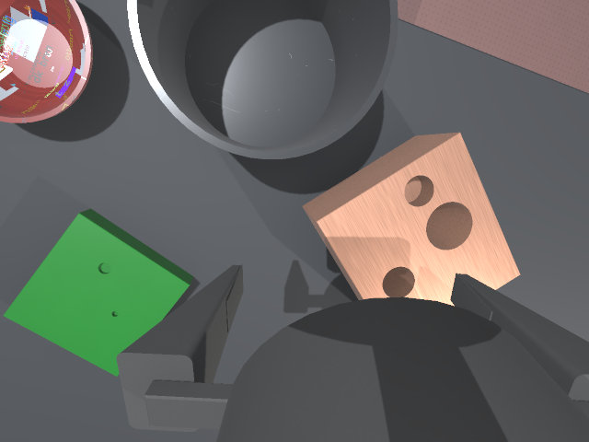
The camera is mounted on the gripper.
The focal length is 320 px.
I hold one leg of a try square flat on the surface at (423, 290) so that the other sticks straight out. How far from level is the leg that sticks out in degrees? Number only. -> 90
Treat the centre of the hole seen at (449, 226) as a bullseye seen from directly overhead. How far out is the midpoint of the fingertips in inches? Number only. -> 4
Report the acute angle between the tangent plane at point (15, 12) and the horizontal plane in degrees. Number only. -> 42
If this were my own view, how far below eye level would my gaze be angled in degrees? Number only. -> 75
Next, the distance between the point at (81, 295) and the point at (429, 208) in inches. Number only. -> 12
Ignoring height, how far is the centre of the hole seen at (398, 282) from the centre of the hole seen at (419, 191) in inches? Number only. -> 3
